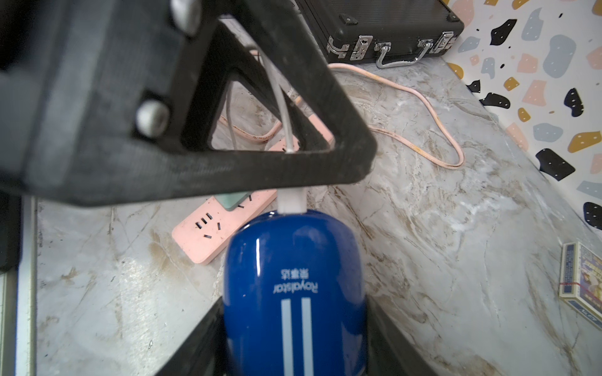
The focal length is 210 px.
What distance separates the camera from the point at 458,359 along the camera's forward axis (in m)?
0.229

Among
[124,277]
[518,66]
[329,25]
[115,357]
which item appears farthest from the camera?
[518,66]

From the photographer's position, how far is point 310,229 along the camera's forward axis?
7.5cm

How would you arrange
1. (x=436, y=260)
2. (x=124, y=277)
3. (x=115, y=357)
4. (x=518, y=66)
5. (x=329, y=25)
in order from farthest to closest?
1. (x=518, y=66)
2. (x=329, y=25)
3. (x=436, y=260)
4. (x=124, y=277)
5. (x=115, y=357)

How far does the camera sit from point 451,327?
24.1cm

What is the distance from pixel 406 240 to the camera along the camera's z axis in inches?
10.83

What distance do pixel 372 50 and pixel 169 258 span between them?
43.1 cm

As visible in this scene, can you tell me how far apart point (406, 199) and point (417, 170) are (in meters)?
0.056

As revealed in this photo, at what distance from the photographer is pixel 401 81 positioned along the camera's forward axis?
40.8cm

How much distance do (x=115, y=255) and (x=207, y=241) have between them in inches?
3.80

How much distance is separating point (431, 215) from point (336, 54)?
0.286 meters

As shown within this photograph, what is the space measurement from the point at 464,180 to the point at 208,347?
40.4 centimetres

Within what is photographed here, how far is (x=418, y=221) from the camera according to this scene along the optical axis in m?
0.290

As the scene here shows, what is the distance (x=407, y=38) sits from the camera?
0.384 metres

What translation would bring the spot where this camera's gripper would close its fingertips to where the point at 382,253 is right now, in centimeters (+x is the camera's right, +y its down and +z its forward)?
(10.6, 2.7, 16.6)

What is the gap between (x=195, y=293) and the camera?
210 millimetres

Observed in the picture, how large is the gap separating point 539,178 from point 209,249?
54.5 centimetres

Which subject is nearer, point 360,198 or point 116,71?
point 116,71

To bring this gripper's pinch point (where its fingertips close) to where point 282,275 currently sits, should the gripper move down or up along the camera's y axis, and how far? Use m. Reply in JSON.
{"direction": "up", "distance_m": 0.023}

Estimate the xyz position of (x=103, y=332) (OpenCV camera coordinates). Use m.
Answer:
(-0.171, 0.121, 0.187)

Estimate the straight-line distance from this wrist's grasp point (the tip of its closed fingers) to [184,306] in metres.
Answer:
0.165

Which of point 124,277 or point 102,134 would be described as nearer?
point 102,134

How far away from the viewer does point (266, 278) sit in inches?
2.75

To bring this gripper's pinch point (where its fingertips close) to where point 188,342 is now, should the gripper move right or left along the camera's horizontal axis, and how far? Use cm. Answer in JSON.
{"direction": "left", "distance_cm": 3.5}

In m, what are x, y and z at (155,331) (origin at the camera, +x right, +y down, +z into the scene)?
(-0.129, 0.125, 0.193)

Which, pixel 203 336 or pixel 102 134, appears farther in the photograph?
pixel 203 336

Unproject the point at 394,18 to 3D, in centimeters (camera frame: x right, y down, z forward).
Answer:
(17.8, -28.2, 37.8)
